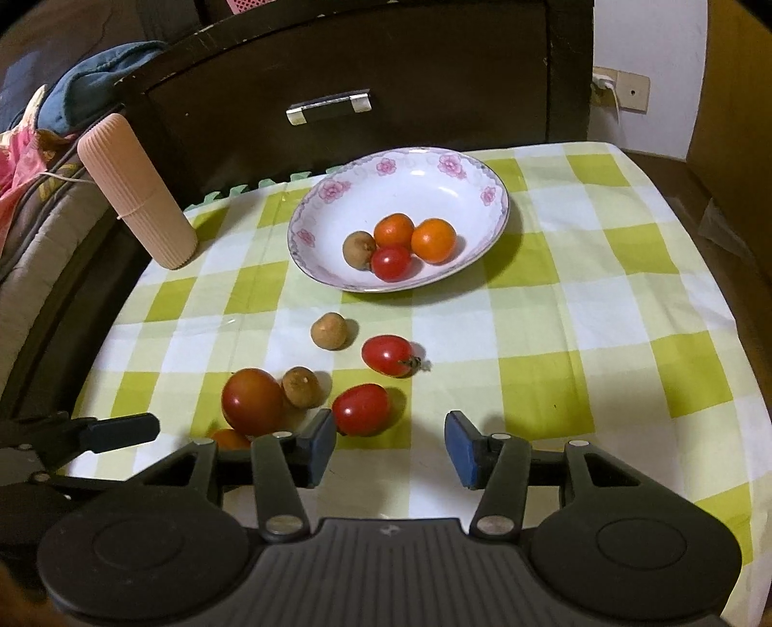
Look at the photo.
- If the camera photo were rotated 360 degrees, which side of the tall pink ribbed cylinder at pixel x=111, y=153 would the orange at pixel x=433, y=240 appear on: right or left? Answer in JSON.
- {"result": "right"}
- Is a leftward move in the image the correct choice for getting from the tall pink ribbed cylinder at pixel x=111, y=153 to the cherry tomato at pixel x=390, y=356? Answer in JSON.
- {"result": "no"}
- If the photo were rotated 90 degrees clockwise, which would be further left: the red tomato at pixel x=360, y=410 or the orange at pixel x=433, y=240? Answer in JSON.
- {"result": "the red tomato"}
